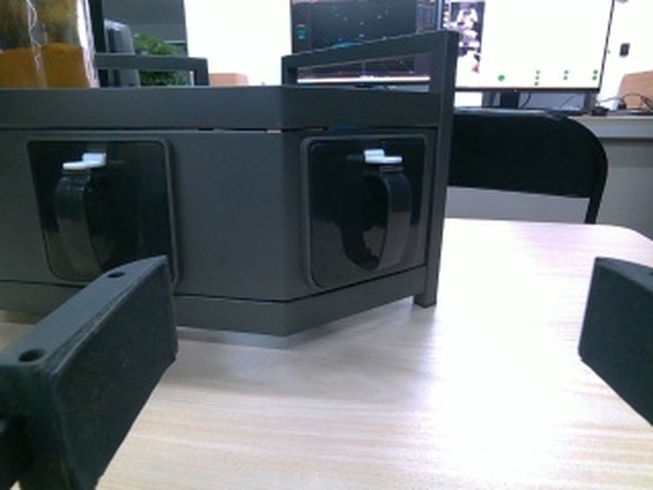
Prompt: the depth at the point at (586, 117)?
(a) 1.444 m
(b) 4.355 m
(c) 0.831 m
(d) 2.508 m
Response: a

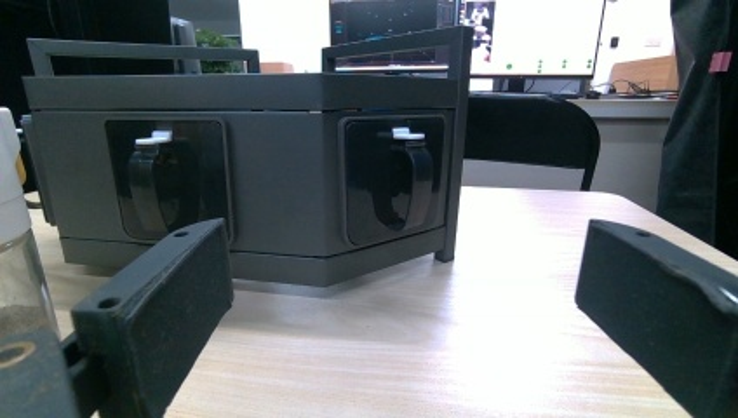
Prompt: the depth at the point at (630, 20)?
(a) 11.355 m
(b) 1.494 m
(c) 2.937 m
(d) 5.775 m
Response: c

